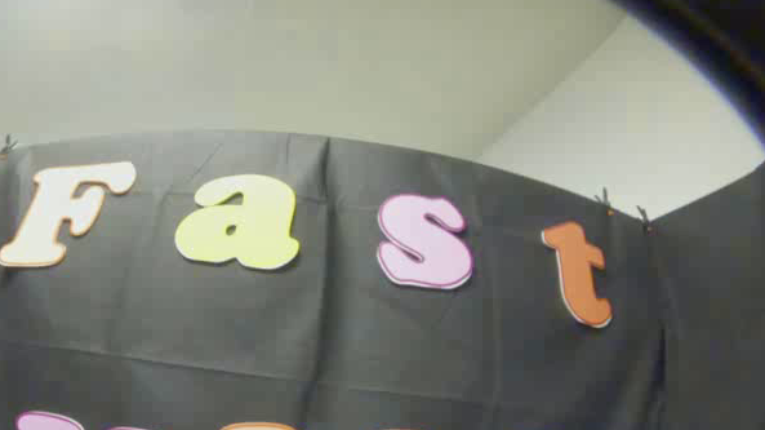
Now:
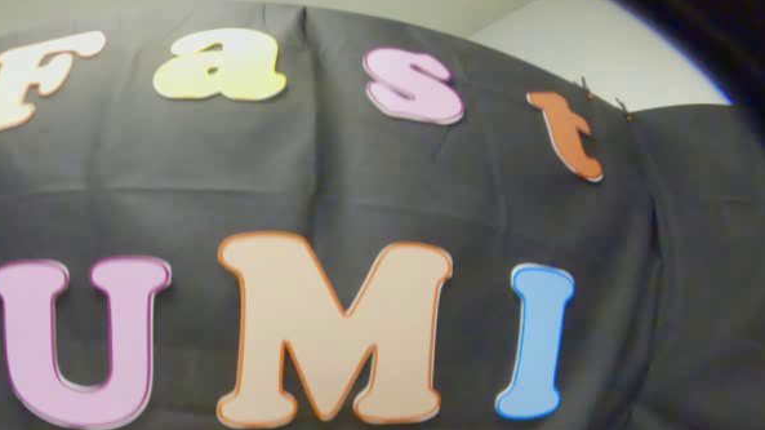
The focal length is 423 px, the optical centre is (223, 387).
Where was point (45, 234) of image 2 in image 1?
[66, 389]
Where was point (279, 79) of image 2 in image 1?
[292, 244]
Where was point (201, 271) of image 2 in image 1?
out of view
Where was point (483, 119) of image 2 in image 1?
[491, 274]
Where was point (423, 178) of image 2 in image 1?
[420, 355]
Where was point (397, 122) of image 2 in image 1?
[404, 290]
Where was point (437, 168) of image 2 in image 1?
[436, 342]
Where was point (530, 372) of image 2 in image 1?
out of view
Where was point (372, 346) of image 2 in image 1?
out of view
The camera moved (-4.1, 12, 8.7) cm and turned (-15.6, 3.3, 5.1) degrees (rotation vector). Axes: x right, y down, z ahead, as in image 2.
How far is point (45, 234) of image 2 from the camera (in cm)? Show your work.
Same point in image 1: (66, 389)
Lens distortion: too large to triangulate
Depth ≈ 59.1 cm
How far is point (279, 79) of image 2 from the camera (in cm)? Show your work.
Same point in image 1: (292, 244)
Lens distortion: too large to triangulate
Depth ≈ 53.4 cm
